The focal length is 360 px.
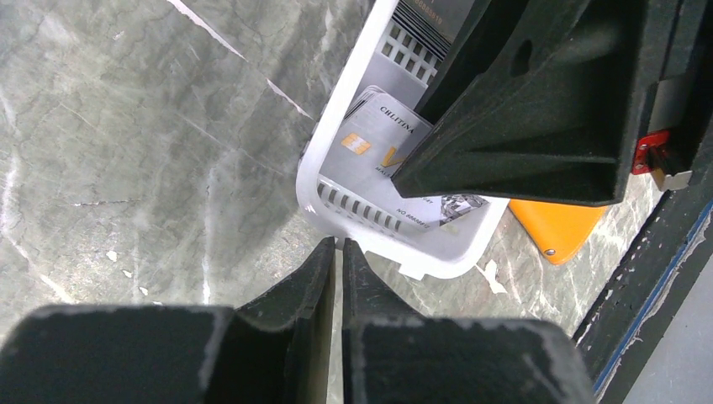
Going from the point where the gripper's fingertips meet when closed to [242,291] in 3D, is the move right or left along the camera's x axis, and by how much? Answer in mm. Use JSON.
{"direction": "left", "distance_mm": 50}

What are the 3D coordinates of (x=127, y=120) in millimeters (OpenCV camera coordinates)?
(-92, -34, 145)

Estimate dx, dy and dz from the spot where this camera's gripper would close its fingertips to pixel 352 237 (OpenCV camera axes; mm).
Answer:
(5, -4, 1)

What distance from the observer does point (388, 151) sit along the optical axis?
17.4 cm

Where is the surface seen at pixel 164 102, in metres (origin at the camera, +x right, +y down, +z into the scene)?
(-0.079, -0.042, 0.149)

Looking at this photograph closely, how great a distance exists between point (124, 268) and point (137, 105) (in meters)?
0.069

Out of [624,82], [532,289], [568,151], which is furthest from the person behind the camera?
[532,289]

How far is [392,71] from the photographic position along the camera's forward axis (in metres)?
0.178

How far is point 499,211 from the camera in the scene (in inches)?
7.19

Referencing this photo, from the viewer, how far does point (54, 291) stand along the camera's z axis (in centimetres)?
14.6

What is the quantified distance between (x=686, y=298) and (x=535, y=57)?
0.434 m

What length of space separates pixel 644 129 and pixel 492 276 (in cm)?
16.5

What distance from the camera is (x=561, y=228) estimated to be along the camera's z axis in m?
0.251

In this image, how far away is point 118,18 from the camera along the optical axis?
0.137 metres

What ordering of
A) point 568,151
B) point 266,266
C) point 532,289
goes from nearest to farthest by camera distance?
point 568,151
point 266,266
point 532,289

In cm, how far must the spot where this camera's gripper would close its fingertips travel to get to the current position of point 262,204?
4.9

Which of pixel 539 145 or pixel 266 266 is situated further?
pixel 266 266

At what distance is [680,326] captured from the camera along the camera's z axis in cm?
38.0

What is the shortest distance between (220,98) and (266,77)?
2.2 centimetres

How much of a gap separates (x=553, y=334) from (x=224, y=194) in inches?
6.13

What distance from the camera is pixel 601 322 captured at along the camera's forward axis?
0.321 m

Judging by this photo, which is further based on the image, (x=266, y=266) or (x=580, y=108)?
(x=266, y=266)

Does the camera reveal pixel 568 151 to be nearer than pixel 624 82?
No

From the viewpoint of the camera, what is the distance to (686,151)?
4.07 inches

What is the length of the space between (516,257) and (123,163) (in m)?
0.244

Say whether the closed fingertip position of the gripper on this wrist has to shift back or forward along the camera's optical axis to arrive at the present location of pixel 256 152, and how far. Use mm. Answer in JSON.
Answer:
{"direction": "forward", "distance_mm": 19}

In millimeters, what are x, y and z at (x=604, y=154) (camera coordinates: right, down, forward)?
(75, -15, 108)
